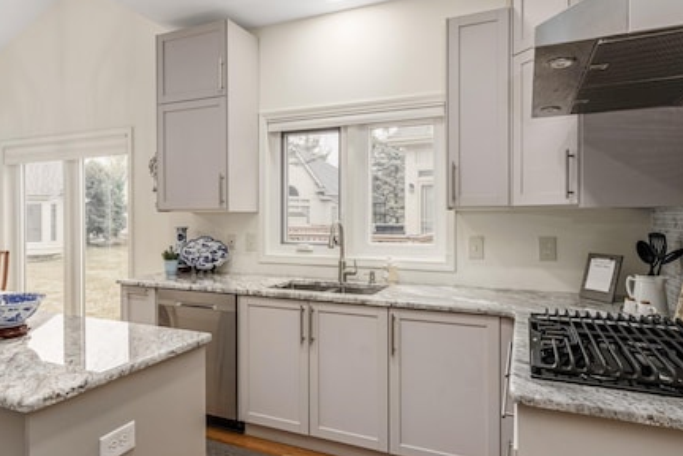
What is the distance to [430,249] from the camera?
3.02 m

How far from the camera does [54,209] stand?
434 cm

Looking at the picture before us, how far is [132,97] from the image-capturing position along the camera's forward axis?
3.87m

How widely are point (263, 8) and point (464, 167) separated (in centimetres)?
168

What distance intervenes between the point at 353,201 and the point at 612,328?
1.75m

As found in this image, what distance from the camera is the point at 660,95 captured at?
1.73 metres

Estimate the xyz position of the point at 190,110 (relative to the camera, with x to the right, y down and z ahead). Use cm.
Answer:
(-103, -80, 321)

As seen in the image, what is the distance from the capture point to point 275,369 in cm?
272

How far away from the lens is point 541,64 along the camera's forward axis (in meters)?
1.37

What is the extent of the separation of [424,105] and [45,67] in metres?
3.60

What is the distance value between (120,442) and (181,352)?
282 mm

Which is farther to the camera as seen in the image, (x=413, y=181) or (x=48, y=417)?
(x=413, y=181)

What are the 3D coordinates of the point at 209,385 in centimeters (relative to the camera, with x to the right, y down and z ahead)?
(-81, 96, 292)

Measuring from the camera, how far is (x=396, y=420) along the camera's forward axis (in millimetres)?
2455

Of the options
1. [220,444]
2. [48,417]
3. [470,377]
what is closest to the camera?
[48,417]

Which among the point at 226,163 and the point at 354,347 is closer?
the point at 354,347

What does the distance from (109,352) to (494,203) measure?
6.26 ft

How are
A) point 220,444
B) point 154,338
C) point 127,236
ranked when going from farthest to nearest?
1. point 127,236
2. point 220,444
3. point 154,338

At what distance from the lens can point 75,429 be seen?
113 cm

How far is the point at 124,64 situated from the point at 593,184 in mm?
3576

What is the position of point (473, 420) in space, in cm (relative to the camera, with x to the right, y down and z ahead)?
(61, 90, 230)

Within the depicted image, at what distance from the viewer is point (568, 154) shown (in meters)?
2.21

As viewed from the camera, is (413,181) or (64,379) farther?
(413,181)
